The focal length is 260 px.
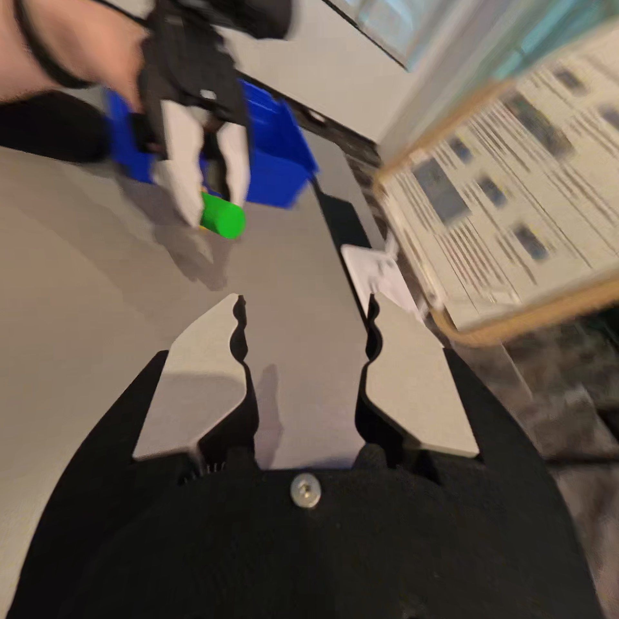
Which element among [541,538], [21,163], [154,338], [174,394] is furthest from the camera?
[21,163]

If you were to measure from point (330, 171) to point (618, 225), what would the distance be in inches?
23.00

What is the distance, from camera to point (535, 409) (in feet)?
6.97

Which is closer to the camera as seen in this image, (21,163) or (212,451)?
(212,451)

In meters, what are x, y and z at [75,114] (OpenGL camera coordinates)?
(-0.327, 0.273, -0.363)

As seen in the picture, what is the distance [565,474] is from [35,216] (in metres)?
2.98

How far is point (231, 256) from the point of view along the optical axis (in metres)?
0.40

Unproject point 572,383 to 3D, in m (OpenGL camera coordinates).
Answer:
(2.838, -0.796, -2.807)

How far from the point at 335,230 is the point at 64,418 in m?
0.52

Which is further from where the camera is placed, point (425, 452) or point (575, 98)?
point (575, 98)

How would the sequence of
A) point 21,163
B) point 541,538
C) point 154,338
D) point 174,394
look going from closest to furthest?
point 541,538
point 174,394
point 154,338
point 21,163

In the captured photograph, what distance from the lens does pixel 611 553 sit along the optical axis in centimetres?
169.6

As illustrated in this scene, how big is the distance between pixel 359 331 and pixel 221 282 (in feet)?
0.81

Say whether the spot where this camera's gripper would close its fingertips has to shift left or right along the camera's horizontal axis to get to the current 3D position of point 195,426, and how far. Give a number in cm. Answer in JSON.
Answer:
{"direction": "left", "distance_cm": 2.7}

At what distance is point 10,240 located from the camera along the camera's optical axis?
26.9 cm

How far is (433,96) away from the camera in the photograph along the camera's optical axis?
2.71 metres

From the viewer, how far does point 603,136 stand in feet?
0.98

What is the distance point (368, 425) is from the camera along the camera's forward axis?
0.07 metres

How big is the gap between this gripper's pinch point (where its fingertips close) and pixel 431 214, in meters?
0.34

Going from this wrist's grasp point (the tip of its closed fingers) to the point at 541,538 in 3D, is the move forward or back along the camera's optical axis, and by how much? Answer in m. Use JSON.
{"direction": "back", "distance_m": 0.098}

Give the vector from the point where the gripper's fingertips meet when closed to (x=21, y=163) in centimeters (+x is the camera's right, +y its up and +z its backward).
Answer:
(-34.5, 16.9, -16.7)

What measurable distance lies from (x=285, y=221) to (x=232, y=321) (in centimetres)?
43.7

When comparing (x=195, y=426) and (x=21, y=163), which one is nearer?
(x=195, y=426)

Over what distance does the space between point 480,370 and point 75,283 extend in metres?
2.36

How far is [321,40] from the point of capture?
2.31m

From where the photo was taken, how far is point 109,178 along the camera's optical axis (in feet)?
1.19

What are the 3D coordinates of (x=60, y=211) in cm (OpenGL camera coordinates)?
(-29.5, 11.7, -30.8)
